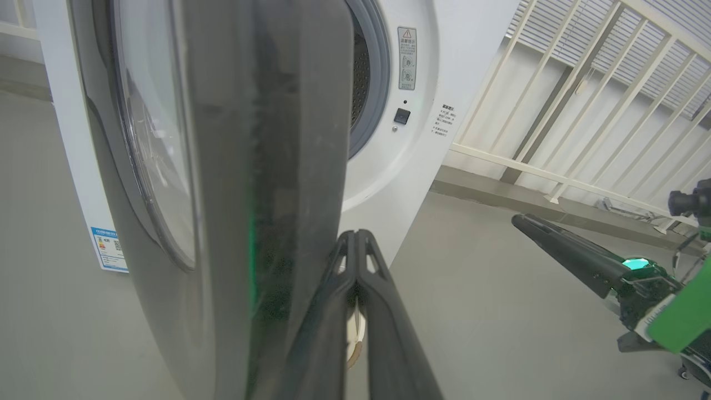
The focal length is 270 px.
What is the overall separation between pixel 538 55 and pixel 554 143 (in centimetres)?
46.0

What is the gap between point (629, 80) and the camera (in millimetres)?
1224

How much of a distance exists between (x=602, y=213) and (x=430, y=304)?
1519 mm

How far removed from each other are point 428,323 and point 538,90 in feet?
4.154

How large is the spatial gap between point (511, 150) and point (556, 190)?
1.232 ft

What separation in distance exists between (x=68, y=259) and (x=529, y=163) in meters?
1.864

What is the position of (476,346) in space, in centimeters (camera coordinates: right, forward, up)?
(33.7, 74.7, -37.6)

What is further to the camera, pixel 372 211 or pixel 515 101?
pixel 515 101

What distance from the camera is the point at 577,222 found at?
58.46 inches

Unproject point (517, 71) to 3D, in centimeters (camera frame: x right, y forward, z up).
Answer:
(77.2, 126.6, 67.9)

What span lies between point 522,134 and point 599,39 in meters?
0.501

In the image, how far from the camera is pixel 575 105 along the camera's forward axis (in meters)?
1.303

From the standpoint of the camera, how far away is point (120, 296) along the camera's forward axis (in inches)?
20.56

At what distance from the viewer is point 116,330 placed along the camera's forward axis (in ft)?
1.557

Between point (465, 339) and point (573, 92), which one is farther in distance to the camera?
point (573, 92)

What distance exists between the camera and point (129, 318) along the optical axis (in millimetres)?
498

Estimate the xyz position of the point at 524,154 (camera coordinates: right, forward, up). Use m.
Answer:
(0.907, 1.438, 0.318)

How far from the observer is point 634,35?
1114mm

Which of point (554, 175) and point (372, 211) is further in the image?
point (554, 175)

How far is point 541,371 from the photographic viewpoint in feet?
2.475

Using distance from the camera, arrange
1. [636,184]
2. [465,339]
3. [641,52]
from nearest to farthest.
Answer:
[465,339]
[641,52]
[636,184]

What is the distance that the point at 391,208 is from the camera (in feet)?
1.672

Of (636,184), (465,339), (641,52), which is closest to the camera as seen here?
(465,339)
